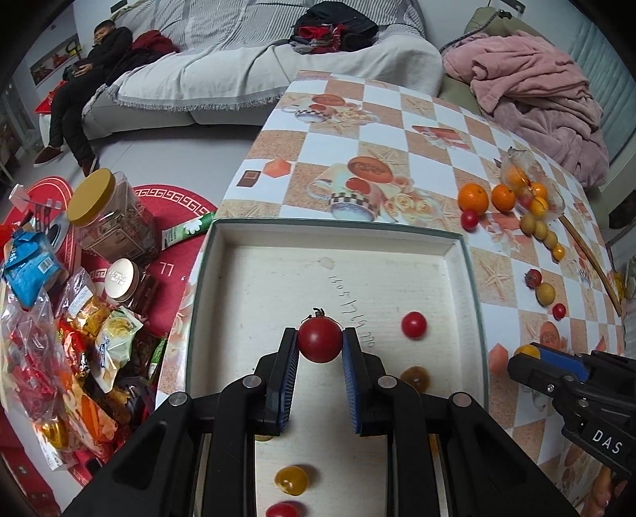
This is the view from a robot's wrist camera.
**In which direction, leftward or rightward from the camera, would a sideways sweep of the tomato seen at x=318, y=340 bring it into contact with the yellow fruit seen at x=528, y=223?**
Rightward

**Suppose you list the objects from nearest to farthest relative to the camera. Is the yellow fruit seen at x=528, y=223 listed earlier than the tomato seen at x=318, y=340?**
No

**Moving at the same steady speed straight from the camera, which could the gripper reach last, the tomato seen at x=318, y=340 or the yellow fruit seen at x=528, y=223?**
The yellow fruit

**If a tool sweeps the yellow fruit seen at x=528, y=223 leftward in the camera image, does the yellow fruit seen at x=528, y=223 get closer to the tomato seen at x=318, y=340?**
Yes

